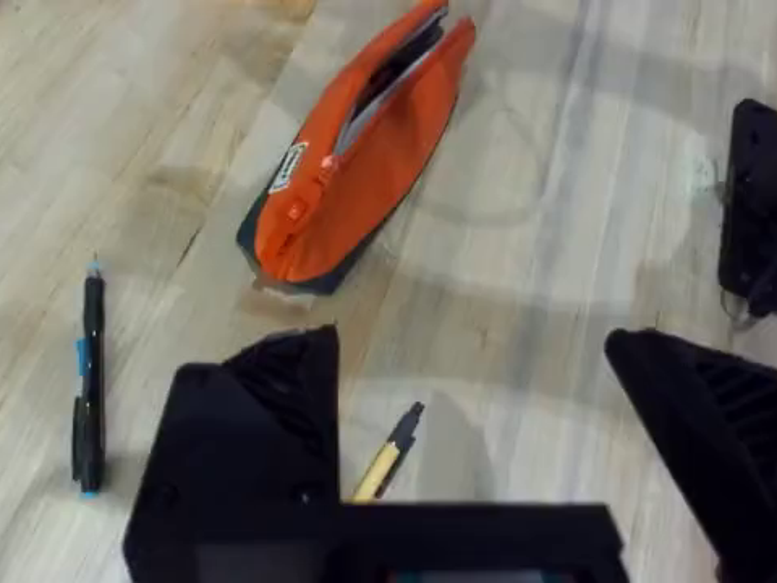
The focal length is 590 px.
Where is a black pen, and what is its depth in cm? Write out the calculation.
Position in the image: (91, 381)
Edge pixels: (88, 269), (88, 494)
Apparent size = 494 - 269 = 225 px
Actual size: about 13.5 cm
Depth = focal length * actual size / apparent size = 590 * 13.5 / 225 = 35.4 cm
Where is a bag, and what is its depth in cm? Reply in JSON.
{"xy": [361, 146], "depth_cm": 34.0}
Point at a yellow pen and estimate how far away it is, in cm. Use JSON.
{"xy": [384, 454], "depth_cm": 36.2}
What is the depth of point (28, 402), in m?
0.341
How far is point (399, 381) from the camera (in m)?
0.388
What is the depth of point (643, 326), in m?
0.439
